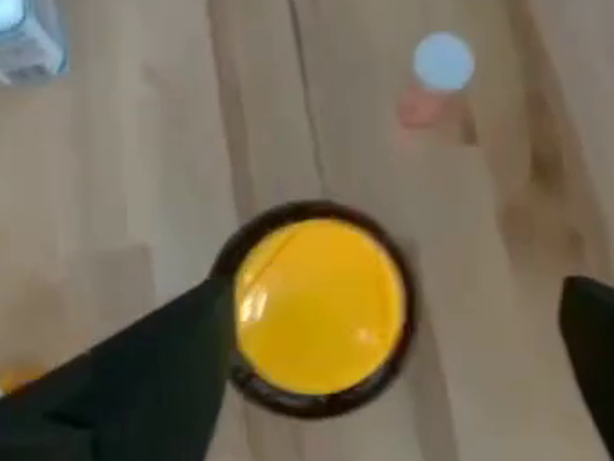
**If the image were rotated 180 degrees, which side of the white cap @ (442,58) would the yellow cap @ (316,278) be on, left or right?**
right

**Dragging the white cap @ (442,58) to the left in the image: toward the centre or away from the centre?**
toward the centre

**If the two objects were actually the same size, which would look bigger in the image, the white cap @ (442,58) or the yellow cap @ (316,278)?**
the yellow cap

